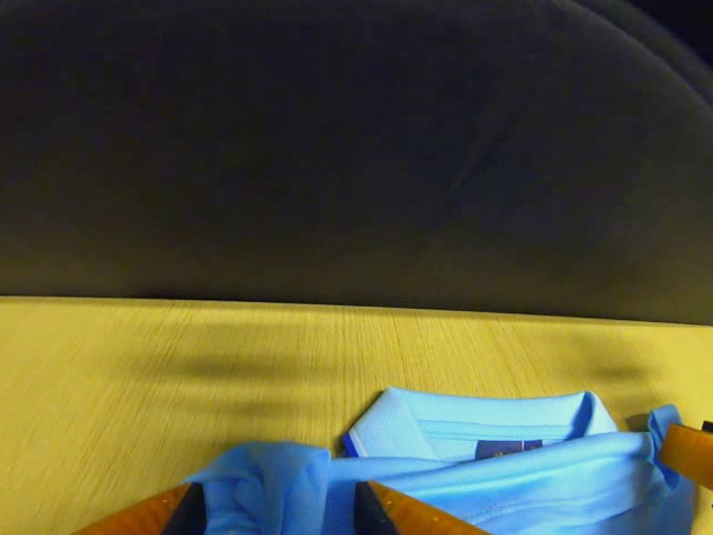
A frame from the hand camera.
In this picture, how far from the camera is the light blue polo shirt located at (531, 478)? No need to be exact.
roughly 5 inches
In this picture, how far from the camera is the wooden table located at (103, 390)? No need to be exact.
roughly 6 inches
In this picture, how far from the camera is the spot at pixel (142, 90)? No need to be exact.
roughly 4 inches
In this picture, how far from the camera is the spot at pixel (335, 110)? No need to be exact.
roughly 5 inches
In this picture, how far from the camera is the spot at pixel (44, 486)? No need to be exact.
roughly 4 inches
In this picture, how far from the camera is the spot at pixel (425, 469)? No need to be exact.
roughly 5 inches
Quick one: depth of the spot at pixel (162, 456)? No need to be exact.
roughly 5 inches
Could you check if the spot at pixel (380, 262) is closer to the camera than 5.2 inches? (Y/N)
N
